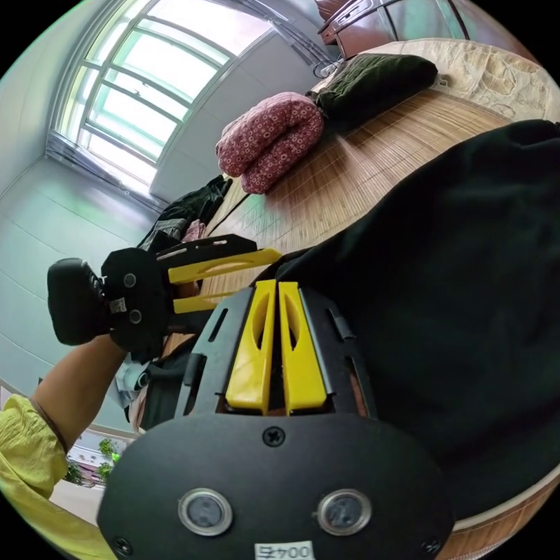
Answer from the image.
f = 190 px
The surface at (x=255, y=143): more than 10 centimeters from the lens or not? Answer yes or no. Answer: Yes.
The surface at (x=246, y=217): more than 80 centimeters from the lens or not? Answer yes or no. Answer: No.
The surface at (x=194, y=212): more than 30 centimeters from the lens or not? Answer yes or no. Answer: Yes.
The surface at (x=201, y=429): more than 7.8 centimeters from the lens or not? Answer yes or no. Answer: No.
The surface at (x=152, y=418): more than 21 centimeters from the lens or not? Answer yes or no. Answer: Yes.
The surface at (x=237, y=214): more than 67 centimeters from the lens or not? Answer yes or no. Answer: No.
